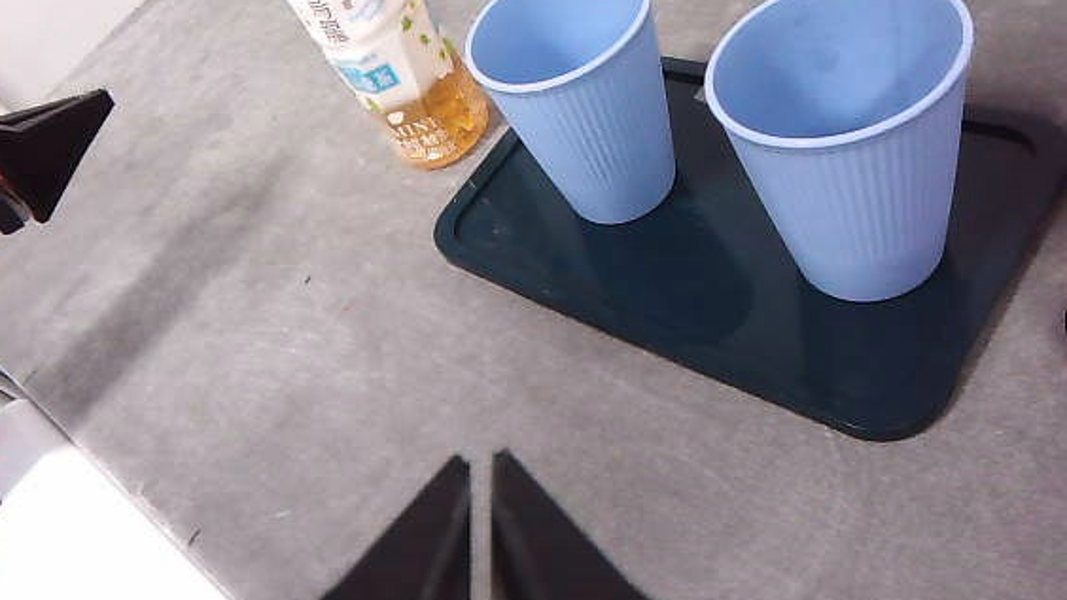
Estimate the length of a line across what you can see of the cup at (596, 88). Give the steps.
Actual span: about 7.5 cm
Edge pixels: (497, 102), (663, 80)
Apparent span = sqrt((663 - 497)^2 + (102 - 80)^2) = 167 px
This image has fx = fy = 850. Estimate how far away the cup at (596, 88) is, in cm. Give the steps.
Depth = focal length * actual span / apparent span = 850 * 7.5 / 167 = 38.2 cm
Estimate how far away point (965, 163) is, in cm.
36.7
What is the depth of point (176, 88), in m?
0.723
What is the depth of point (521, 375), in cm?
40.2
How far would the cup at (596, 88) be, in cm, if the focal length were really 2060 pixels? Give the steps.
Depth = focal length * actual span / apparent span = 2060 * 7.5 / 167 = 92.5 cm
